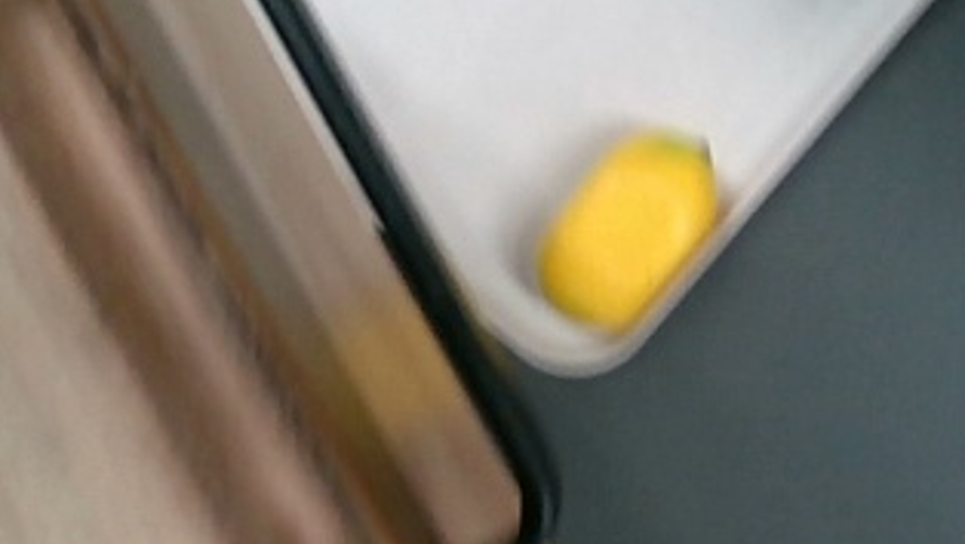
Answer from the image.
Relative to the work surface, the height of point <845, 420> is 0.0 cm.
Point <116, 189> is 30.8 cm above the work surface.
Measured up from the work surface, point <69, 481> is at 20.5 cm.
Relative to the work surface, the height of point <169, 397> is 31.6 cm.
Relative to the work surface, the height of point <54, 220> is 31.9 cm.
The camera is 47.4 cm above the work surface.
